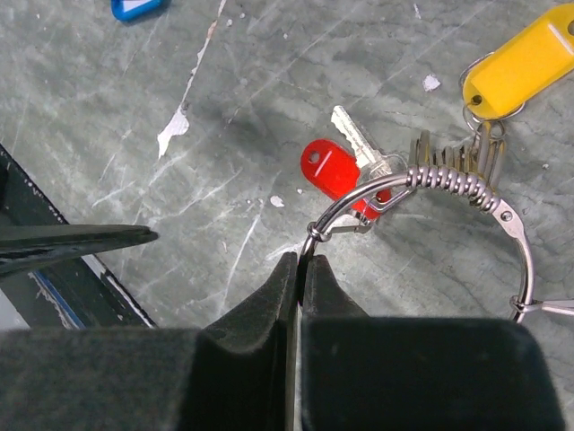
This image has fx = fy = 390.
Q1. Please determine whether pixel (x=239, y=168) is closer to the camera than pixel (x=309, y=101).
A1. no

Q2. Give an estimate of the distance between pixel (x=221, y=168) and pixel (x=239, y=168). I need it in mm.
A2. 13

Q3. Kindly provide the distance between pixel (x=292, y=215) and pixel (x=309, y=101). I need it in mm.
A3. 58

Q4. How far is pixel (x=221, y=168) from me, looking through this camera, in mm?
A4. 223

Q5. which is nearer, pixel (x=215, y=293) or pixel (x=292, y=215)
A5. pixel (x=292, y=215)

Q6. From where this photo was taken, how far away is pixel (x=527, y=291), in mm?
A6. 135

